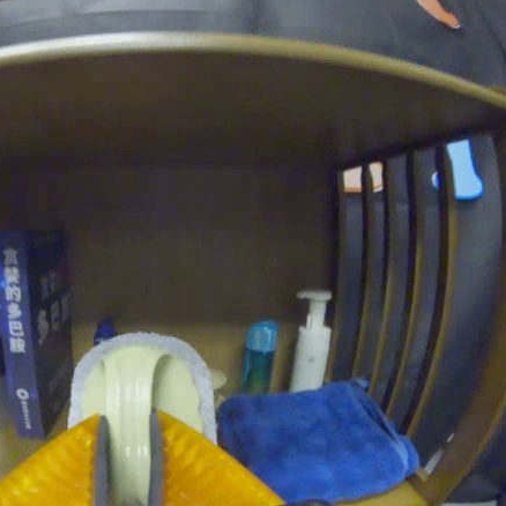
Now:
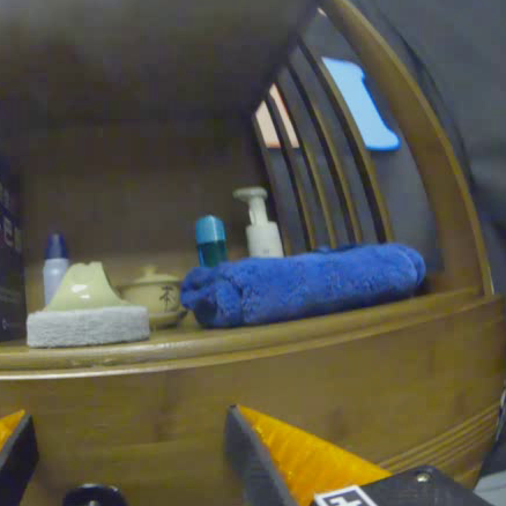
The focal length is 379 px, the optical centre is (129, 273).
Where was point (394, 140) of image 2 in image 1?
[483, 185]
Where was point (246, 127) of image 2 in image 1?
[330, 182]
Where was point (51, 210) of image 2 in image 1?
[99, 263]
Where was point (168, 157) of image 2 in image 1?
[233, 213]
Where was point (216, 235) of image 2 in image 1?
[267, 343]
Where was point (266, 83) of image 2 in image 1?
[369, 158]
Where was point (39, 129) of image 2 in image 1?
[86, 166]
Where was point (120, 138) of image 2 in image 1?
[181, 183]
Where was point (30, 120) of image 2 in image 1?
[74, 162]
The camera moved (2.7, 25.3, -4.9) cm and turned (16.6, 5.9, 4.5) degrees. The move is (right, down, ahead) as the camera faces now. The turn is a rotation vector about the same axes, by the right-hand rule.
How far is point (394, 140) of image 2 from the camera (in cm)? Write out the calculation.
Same point in image 1: (483, 185)
Lens distortion: too large to triangulate
Depth: about 65.9 cm
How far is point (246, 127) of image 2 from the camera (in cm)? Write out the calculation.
Same point in image 1: (330, 182)
Lens distortion: too large to triangulate
Depth: about 57.6 cm
